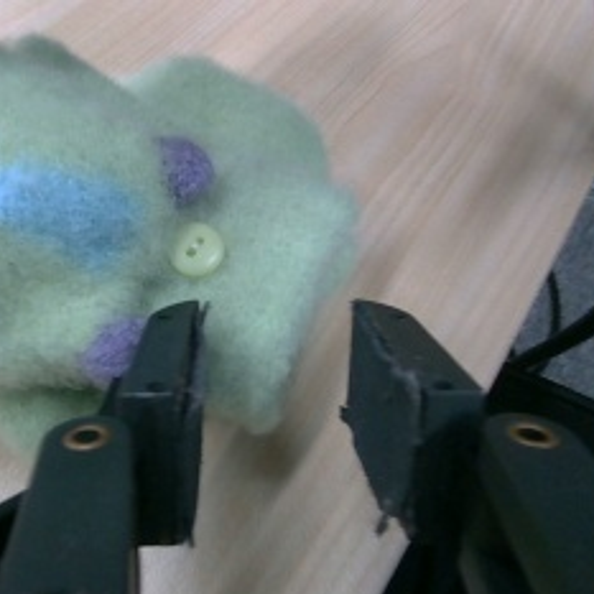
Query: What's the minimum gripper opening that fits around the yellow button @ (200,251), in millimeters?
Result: 12
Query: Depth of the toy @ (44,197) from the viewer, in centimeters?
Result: 9.6
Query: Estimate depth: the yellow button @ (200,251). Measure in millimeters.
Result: 119
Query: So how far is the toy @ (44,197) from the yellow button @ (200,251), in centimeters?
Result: 3.5
